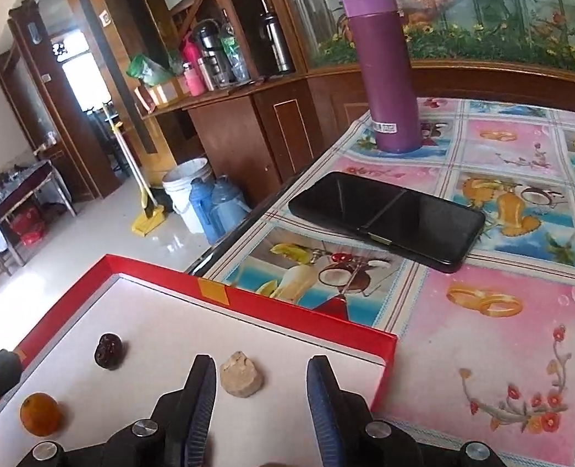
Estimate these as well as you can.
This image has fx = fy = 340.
Ranking the spot at pixel (515, 281) and the spot at pixel (47, 220) by distance from the camera, which comes out farther?
1: the spot at pixel (515, 281) 2: the spot at pixel (47, 220)
2
Of the two, the spot at pixel (52, 295) and the spot at pixel (534, 268), which one is farther back?
1: the spot at pixel (534, 268) 2: the spot at pixel (52, 295)
2
Next: the spot at pixel (385, 36) or the spot at pixel (128, 269), which is closer to the camera?
1: the spot at pixel (128, 269) 2: the spot at pixel (385, 36)
1
What is the depth value of the spot at pixel (167, 81)?
1: 165 centimeters 2: 276 centimeters
1
How far apart, point to point, are the spot at pixel (52, 295) and the spot at pixel (167, 81)?
1: 290 centimeters 2: 162 centimeters
2
